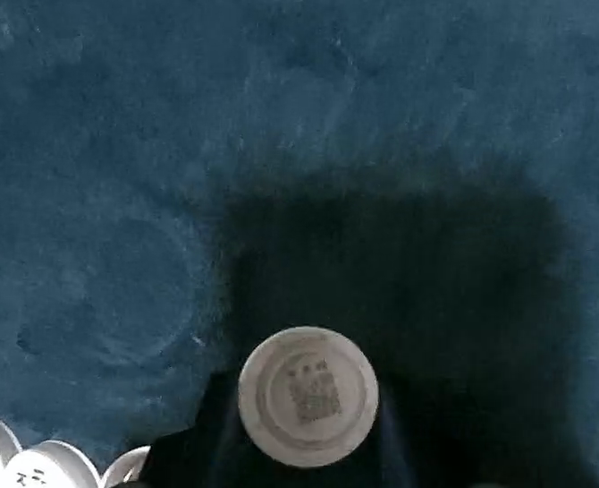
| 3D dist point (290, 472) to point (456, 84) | 121 mm. |
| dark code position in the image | (307, 396) |
